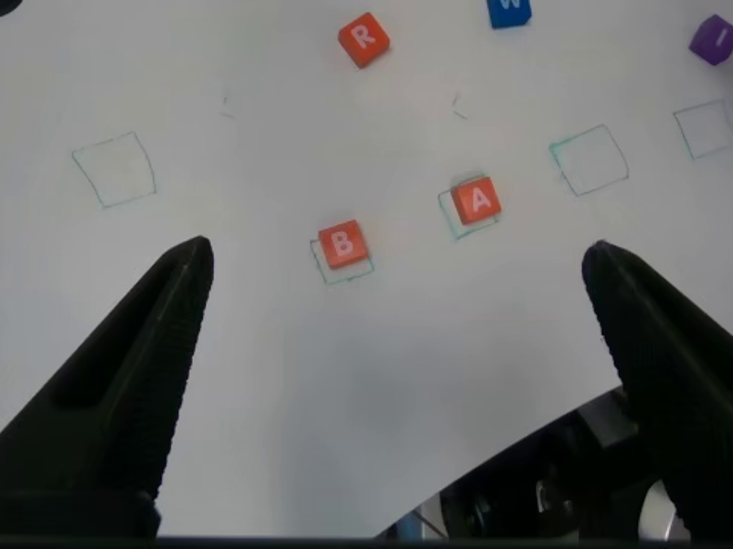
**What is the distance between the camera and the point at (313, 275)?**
38.2 centimetres

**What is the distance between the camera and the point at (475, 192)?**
38.8 centimetres

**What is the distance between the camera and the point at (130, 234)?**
36.4 centimetres

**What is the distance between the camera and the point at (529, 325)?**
40.4 centimetres

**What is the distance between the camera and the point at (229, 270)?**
37.3 centimetres

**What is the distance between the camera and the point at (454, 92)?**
40.7 centimetres

